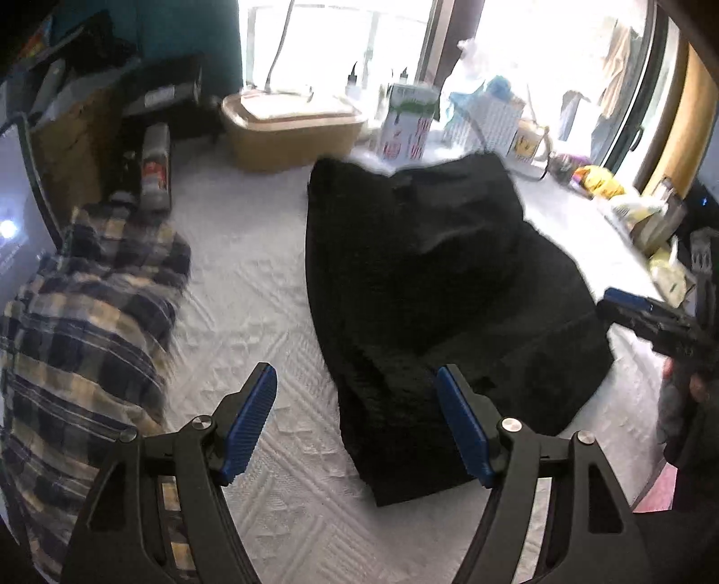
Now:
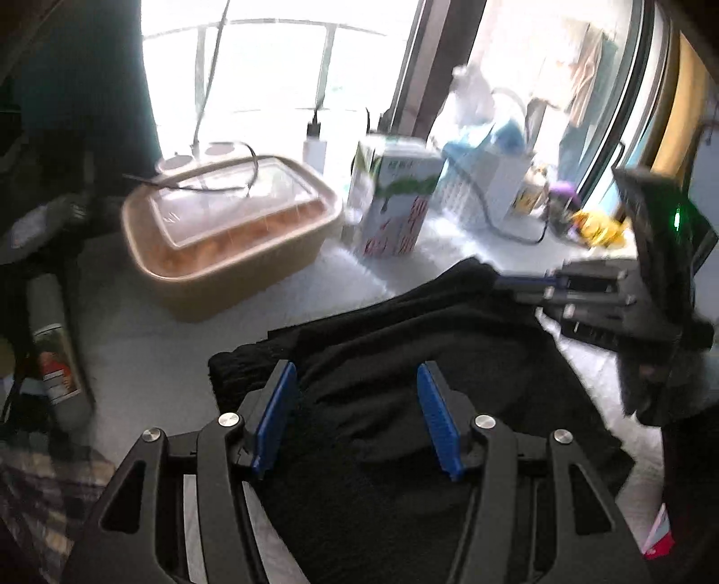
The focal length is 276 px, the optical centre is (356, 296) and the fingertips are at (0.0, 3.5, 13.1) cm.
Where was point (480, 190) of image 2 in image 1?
[478, 126]
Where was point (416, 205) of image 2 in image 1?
[420, 123]
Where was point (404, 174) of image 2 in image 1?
[409, 98]
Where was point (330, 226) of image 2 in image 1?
[360, 125]
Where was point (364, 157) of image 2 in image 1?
[383, 89]
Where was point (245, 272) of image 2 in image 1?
[300, 139]
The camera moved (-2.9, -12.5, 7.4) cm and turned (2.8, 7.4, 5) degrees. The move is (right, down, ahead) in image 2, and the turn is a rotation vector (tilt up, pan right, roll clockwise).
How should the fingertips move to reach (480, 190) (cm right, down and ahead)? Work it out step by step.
Same point in image 1: (478, 126)
Lens distortion: too large to triangulate
Depth by eye ≈ 28.1 cm
Right of the camera ≈ 14.5 cm
Down from the camera ≈ -12.3 cm
Offset = (right, down, depth) − fingertips = (14.5, -12.3, 28.1) − (0.0, 3.5, 13.1) = (14.5, -15.8, 15.0) cm
Would closing now pinch that exact spot? no
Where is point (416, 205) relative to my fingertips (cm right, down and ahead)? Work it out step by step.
Same point in image 1: (420, 123)
Lens distortion: too large to triangulate
Depth by eye ≈ 23.0 cm
Right of the camera ≈ 5.3 cm
Down from the camera ≈ -8.0 cm
Offset = (right, down, depth) − fingertips = (5.3, -8.0, 23.0) − (0.0, 3.5, 13.1) = (5.3, -11.5, 9.9) cm
Would closing now pinch that exact spot? no
